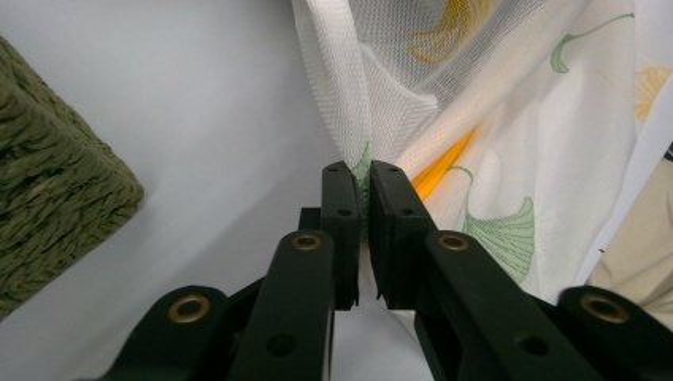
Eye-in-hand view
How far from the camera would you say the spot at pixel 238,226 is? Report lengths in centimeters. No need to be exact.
13
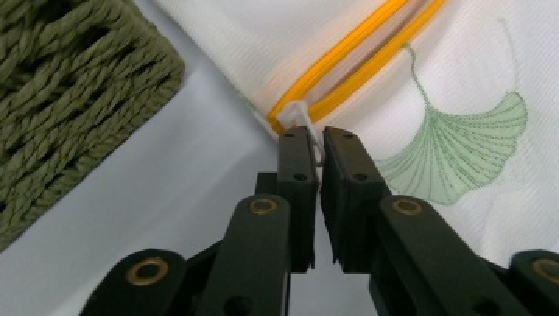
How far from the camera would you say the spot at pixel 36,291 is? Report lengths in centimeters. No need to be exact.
13
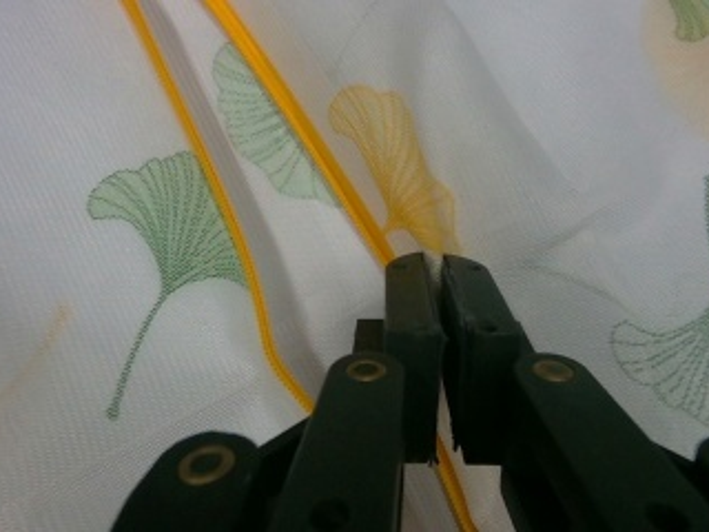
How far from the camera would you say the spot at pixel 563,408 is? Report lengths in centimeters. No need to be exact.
6
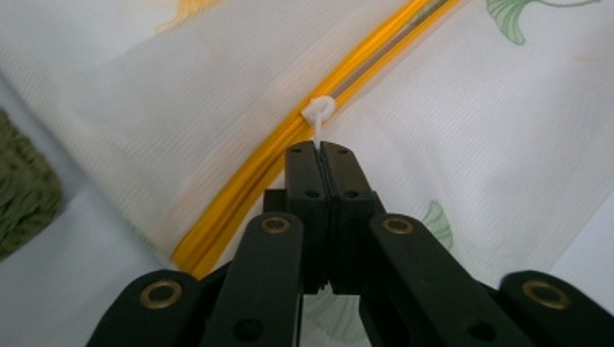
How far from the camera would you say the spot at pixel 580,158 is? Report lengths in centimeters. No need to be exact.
14
